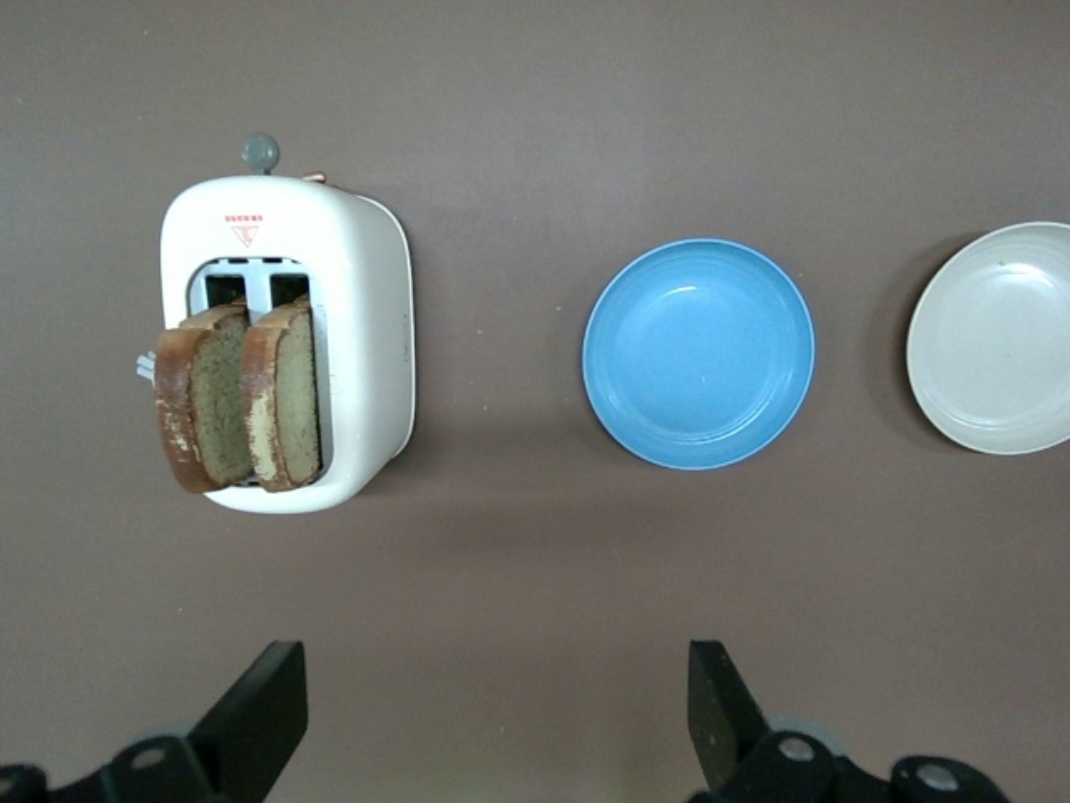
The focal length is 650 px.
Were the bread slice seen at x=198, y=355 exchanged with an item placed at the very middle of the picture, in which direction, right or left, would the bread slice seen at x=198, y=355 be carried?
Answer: Right
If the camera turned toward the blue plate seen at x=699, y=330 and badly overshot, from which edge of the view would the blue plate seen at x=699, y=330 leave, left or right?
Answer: Left
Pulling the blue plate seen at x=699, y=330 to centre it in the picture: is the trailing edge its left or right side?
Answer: Right
